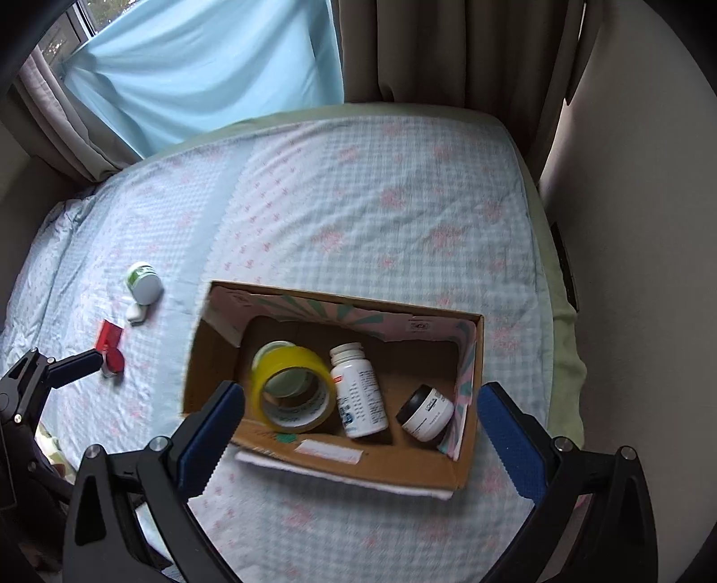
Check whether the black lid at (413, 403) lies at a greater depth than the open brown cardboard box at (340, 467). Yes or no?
Yes.

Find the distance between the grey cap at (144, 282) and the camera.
Roughly 39.8 centimetres from the viewpoint.

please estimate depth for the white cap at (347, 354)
It's about 30.9 centimetres away.

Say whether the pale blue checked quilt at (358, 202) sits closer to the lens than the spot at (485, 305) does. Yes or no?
No.

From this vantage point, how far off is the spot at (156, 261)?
It's 46.8 centimetres away.

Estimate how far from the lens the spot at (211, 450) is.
Looks like 7.7 centimetres.

